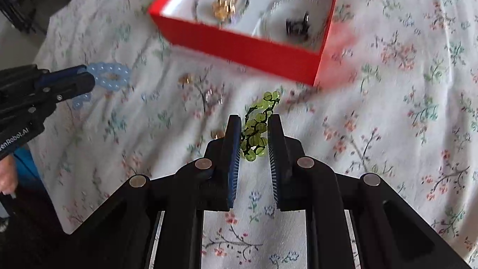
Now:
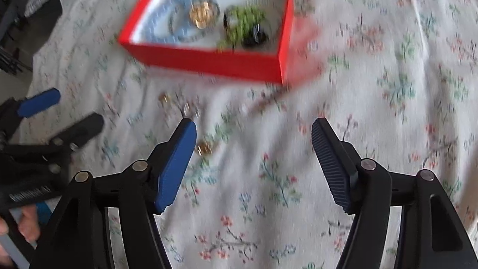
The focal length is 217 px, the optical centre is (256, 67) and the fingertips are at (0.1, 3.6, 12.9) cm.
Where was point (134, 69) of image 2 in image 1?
[157, 45]
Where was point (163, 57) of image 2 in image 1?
[194, 36]
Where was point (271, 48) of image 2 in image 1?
[312, 45]
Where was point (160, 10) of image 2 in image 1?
out of view
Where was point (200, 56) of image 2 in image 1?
[235, 41]
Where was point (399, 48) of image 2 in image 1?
[428, 70]
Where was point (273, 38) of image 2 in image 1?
[315, 35]
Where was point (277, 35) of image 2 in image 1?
[321, 33]
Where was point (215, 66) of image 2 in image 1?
[248, 55]
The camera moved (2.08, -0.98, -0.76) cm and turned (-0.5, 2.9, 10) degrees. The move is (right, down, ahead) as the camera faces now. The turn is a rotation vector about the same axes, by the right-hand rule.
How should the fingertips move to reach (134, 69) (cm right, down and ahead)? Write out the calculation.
In image 1: (157, 45)
Lens distortion: too large to triangulate
Depth by eye ≈ 24.9 cm
Right of the camera ≈ -15.8 cm
Down from the camera ≈ 0.3 cm
Offset = (right, down, depth) - fingertips = (-15.8, 0.3, 24.9) - (0.1, 3.6, 12.9) = (-15.9, -3.3, 12.0) cm
Would closing now pinch that exact spot? no
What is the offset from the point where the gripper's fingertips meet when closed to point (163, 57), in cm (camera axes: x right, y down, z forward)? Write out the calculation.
In image 1: (194, 36)
Lens distortion: too large to triangulate
Depth by eye ≈ 21.6 cm
Right of the camera ≈ -9.9 cm
Down from the camera ≈ -1.0 cm
Offset = (right, down, depth) - fingertips = (-9.9, -1.0, 21.6) - (0.1, 3.6, 12.9) = (-10.0, -4.6, 8.7) cm
Would closing now pinch that exact spot? no
